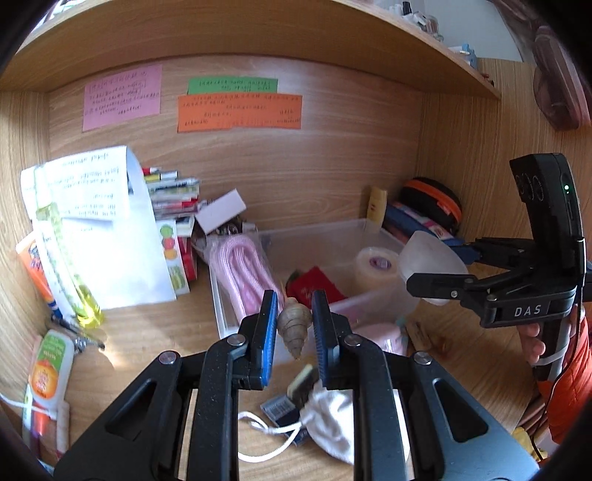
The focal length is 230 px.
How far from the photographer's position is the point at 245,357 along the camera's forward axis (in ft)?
0.244

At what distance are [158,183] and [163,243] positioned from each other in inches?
3.29

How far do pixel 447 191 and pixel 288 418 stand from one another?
1.556 ft

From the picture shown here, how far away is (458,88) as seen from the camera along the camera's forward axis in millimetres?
285

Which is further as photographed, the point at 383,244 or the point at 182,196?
the point at 383,244

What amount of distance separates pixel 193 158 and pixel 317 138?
22.5cm

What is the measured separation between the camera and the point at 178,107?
27.8 centimetres

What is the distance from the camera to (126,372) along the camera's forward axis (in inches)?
6.53

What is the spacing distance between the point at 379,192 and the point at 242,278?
13.50 inches

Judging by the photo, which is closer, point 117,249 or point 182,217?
point 117,249

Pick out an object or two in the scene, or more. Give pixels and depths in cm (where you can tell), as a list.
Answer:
- red packet [315, 285]
- shelf [258, 29]
- bag [242, 269]: 24.0 cm
- brown spiral seashell [295, 326]: 10.7 cm
- white drawstring pouch [330, 418]: 12.8 cm
- small dark box [281, 407]: 16.2 cm

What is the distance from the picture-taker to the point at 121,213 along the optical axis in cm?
16.6

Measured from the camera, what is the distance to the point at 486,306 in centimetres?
9.9

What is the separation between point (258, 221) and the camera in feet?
1.387

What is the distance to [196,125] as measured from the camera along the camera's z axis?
30.5 centimetres

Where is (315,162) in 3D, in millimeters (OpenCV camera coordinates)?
(35, -145, 416)

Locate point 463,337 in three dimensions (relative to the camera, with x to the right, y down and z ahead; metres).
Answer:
(0.228, 0.135, 0.229)

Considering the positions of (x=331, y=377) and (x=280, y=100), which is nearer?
(x=331, y=377)
